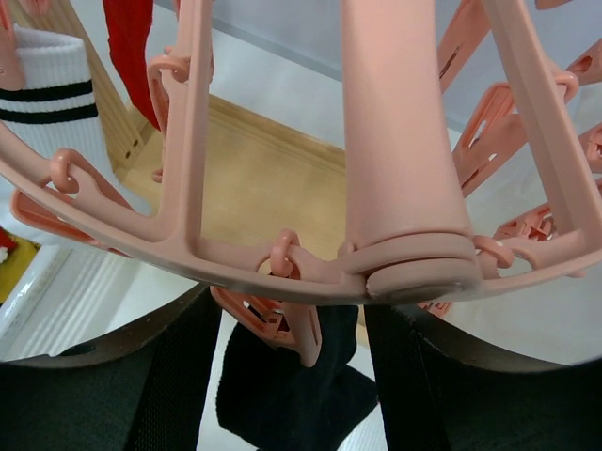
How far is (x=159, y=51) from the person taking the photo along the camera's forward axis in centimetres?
60.8

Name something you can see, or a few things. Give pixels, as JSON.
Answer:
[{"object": "black sock", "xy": [282, 395]}, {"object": "clip", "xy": [293, 324]}]

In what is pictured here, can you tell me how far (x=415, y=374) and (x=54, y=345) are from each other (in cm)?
50.5

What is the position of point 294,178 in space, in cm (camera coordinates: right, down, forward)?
(-0.9, -7.6, 55.6)

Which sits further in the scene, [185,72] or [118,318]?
[118,318]

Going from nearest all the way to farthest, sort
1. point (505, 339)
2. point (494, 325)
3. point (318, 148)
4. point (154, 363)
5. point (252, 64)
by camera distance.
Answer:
1. point (154, 363)
2. point (505, 339)
3. point (494, 325)
4. point (318, 148)
5. point (252, 64)

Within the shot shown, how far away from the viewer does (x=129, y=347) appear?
7.6cm

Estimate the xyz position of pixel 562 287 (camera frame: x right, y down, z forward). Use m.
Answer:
(0.215, 0.048, 0.299)

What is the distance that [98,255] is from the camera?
491 mm

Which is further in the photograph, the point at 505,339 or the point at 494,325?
the point at 494,325

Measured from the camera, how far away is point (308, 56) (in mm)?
645

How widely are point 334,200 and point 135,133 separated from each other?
296 millimetres

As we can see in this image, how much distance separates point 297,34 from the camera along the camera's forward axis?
618mm

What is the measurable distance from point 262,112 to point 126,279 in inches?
12.80

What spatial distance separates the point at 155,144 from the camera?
547mm

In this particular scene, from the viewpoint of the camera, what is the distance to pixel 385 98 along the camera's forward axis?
9.7 cm

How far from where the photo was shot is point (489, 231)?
41.9 cm
